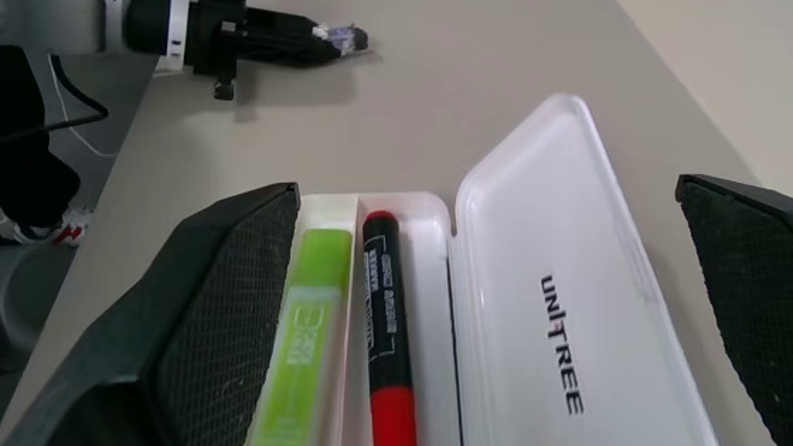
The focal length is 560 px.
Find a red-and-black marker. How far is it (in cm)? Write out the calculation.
Pixel: (385, 305)
Endpoints: (368, 350), (408, 348)
Size in pixels = √((408 - 368)² + (350 - 348)²) = 40 px
True size ≈ 1.7 cm
Depth = focal length × true size / size in pixels = 560 × 1.7 / 40 = 23.8 cm
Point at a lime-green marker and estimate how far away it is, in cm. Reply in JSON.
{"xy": [288, 426], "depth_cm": 21.0}
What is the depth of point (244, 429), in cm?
7.3
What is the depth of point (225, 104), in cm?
38.4
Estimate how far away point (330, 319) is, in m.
0.244
